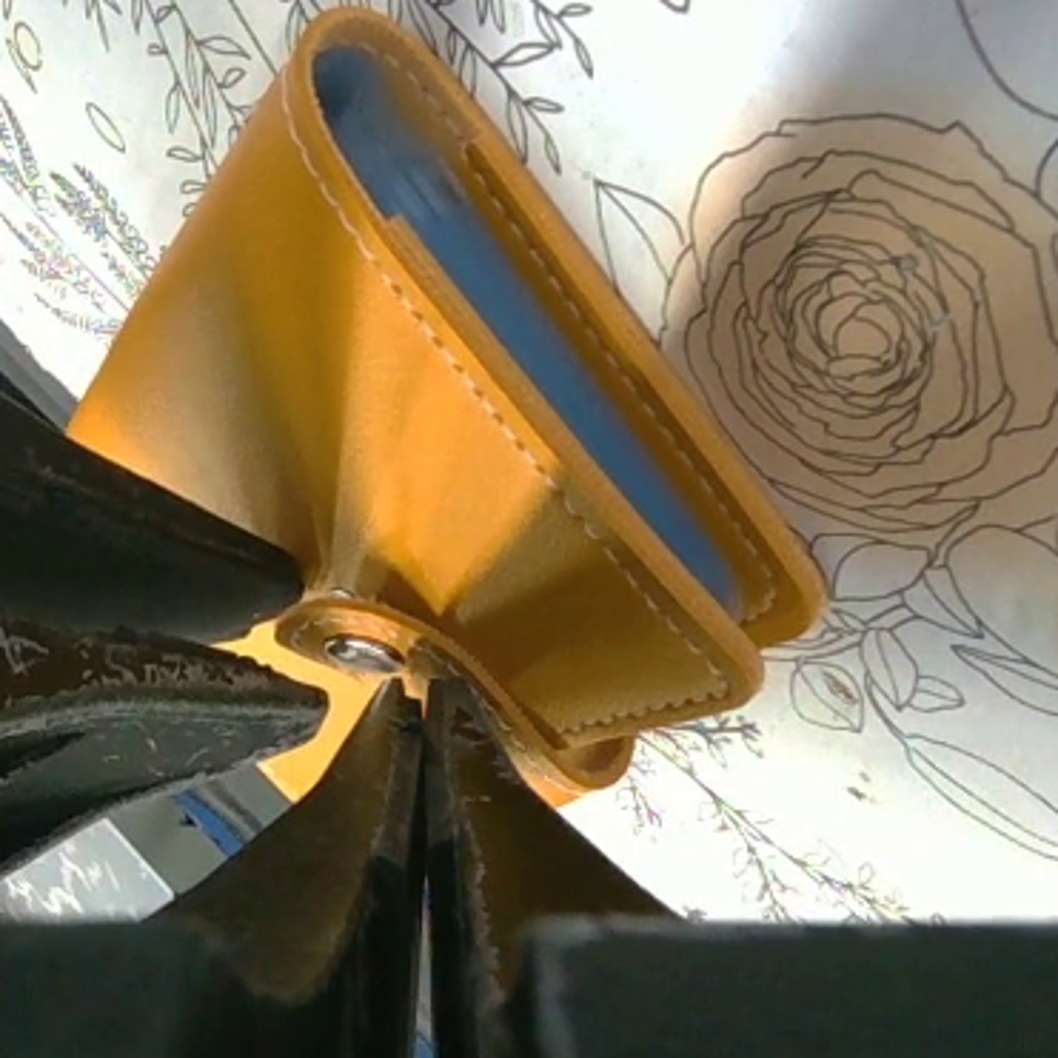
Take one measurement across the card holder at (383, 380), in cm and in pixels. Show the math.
Actual size ≈ 7.8 cm
Edge pixels: (200, 201), (622, 769)
Apparent size = √((622 − 200)² + (769 − 201)²) = 708 px
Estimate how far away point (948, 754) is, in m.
0.122
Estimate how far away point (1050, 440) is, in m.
0.097
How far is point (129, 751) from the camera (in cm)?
13.0
